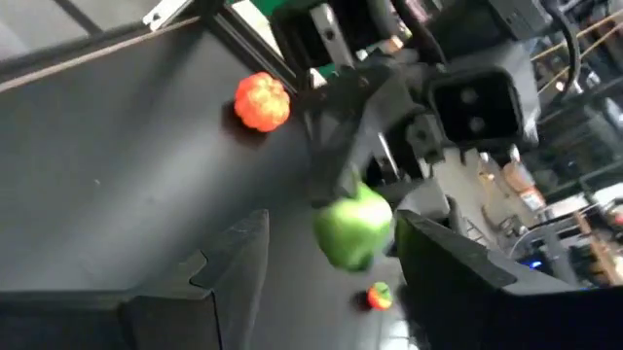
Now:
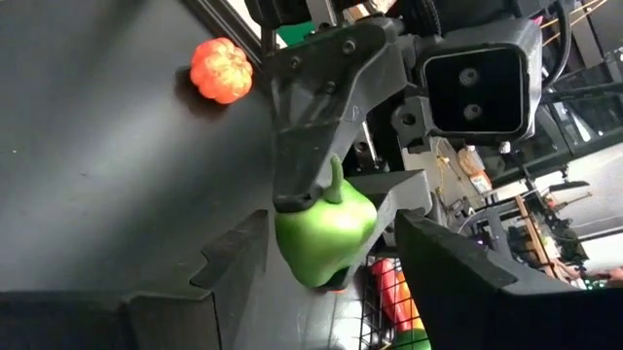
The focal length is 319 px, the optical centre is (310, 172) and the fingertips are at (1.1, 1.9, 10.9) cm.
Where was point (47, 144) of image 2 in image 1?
[116, 174]
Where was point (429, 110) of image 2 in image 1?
[440, 125]
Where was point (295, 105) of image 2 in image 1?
[324, 130]
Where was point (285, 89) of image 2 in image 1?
[316, 119]
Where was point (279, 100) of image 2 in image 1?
[312, 128]
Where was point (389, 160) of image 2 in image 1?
[408, 171]
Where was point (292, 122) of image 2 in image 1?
[323, 143]
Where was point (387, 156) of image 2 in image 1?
[407, 167]
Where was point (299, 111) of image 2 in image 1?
[328, 134]
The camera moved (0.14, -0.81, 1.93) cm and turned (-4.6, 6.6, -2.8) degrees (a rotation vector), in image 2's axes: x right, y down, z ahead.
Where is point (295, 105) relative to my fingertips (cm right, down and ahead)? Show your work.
Same point in image 1: (324, 130)
Lens distortion: small
Without the rotation = (324, 130) rotated by (4.6, -6.6, 2.8) degrees = (290, 103)
Shift in x = 290 - 295 = -5 px, too small to triangulate
Depth ~ 13.5 cm
Right of the camera = (x - centre x) * depth / focal length = (295 - 310) * 13.5 / 319 = -0.6 cm
Down from the camera = (y - centre y) * depth / focal length = (105 - 172) * 13.5 / 319 = -2.8 cm
From the fingertips = (right, down, depth) - fingertips = (-0.6, -2.8, 13.5) - (1.1, 1.9, 10.9) = (-1.7, -4.7, 2.6) cm
Between the fingers? no
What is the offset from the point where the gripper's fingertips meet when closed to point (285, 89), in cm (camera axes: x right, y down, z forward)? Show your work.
Same point in image 1: (316, 119)
Lens distortion: small
Without the rotation = (316, 119) rotated by (4.6, -6.6, 2.8) degrees = (282, 91)
Shift in x = 282 - 285 = -3 px, too small to triangulate
Depth ~ 13.9 cm
Right of the camera = (x - centre x) * depth / focal length = (285 - 310) * 13.9 / 319 = -1.1 cm
Down from the camera = (y - centre y) * depth / focal length = (89 - 172) * 13.9 / 319 = -3.6 cm
From the fingertips = (right, down, depth) - fingertips = (-1.1, -3.6, 13.9) - (1.1, 1.9, 10.9) = (-2.2, -5.5, 3.0) cm
Between the fingers? no
